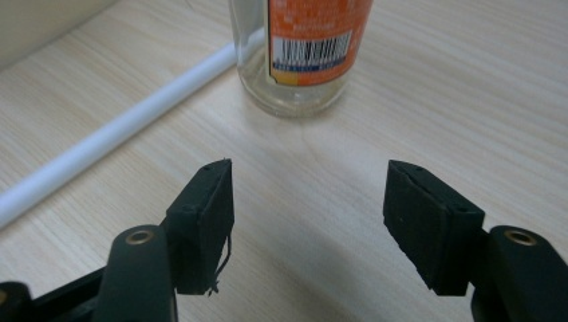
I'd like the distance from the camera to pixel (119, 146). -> 0.148 meters
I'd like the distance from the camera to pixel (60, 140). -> 0.150 meters
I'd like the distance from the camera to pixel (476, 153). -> 0.154 meters
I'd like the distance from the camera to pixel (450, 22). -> 0.206 meters
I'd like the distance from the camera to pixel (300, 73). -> 0.127 meters
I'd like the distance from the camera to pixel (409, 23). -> 0.204 meters
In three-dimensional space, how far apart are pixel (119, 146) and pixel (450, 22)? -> 0.230 meters
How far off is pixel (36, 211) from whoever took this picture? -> 0.131 meters
